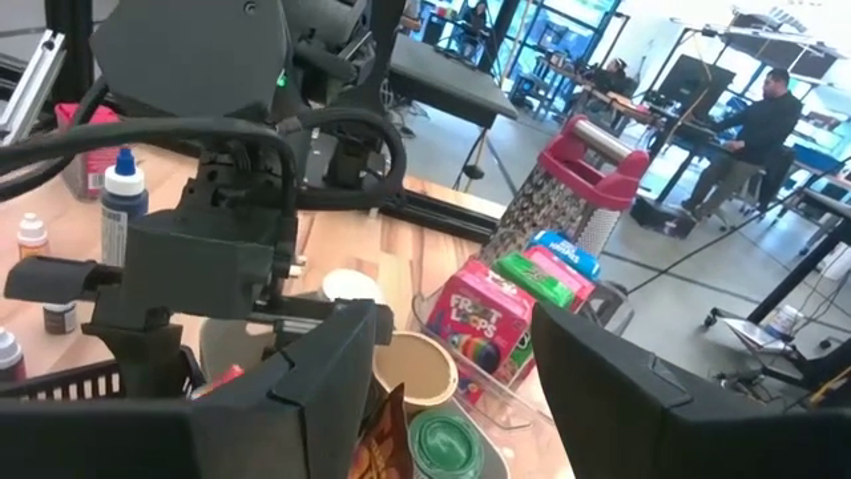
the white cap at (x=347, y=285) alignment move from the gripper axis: 6.5 cm left, 8.3 cm down.
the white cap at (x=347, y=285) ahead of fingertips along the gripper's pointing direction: 18.6 cm.
